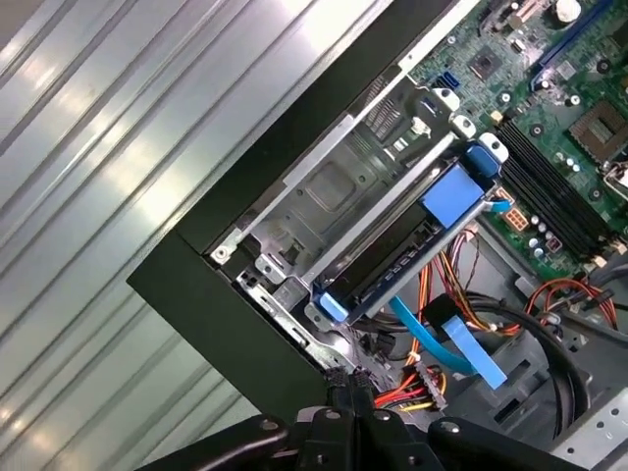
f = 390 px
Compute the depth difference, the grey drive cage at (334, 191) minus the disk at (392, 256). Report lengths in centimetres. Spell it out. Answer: Fifteen centimetres
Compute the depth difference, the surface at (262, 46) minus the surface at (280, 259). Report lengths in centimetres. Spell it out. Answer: Twelve centimetres
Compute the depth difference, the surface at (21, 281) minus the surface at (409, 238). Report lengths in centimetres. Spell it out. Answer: Sixteen centimetres
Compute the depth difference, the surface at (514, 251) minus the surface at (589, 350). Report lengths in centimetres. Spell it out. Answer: Six centimetres
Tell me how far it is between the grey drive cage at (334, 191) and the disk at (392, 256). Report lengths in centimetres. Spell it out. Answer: Sixteen centimetres
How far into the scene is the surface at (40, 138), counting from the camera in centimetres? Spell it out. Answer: Thirty-five centimetres
